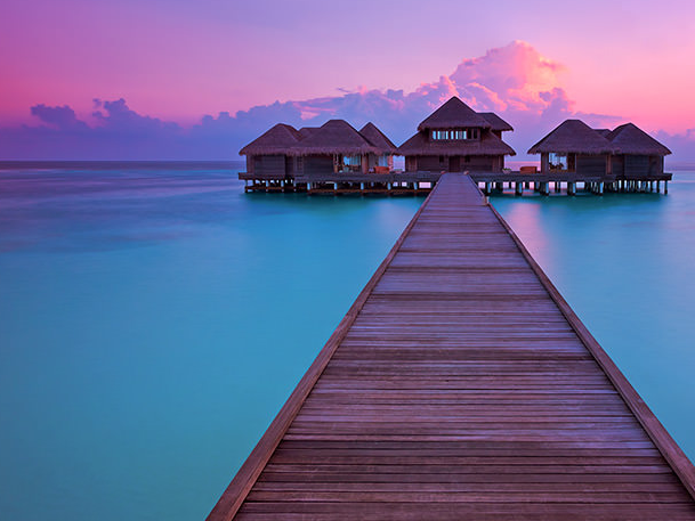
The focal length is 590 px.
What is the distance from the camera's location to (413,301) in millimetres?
6536

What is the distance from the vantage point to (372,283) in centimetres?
724

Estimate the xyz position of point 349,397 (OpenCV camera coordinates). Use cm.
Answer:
(3, 96, 419)

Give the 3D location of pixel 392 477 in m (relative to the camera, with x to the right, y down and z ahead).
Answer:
(0.25, 1.15, 3.14)

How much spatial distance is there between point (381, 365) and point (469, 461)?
1.59 m

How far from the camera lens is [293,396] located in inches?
164

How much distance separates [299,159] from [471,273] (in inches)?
1200

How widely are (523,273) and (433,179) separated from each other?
26.3 meters

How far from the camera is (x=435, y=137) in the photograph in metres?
35.5

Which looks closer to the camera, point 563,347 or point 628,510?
point 628,510

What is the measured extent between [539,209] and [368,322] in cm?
2640

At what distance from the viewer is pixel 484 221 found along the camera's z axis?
12326 millimetres

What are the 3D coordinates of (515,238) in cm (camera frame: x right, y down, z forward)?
(291, -37, 989)

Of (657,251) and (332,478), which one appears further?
(657,251)

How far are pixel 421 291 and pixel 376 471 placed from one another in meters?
3.89

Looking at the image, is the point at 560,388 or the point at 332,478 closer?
the point at 332,478

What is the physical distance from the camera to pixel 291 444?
3.59 m

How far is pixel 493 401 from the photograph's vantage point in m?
3.96

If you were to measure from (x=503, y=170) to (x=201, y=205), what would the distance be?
1835 cm

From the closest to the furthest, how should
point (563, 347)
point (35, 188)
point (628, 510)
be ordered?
1. point (628, 510)
2. point (563, 347)
3. point (35, 188)

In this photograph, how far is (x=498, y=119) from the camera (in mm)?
38005

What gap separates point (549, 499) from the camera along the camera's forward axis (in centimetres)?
282

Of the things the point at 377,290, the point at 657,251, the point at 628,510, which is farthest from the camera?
the point at 657,251
